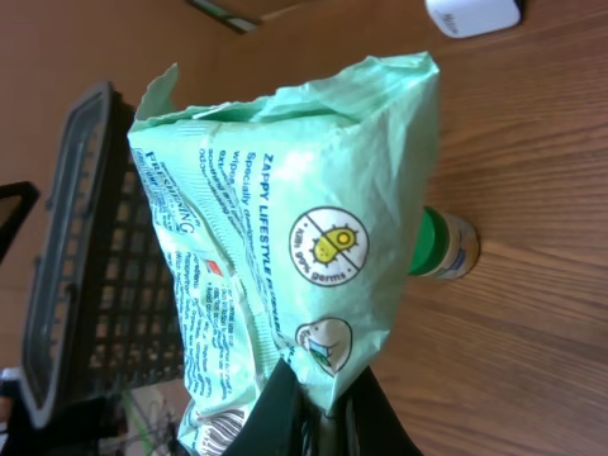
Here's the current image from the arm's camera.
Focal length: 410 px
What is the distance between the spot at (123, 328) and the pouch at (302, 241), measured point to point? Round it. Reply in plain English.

The actual distance between the spot at (123, 328) and the pouch at (302, 241) is close to 54 cm.

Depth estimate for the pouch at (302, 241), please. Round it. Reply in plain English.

The pouch at (302, 241) appears at a camera distance of 7 cm.

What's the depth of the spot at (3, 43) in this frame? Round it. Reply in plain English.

The distance between the lens and the spot at (3, 43) is 77 cm.

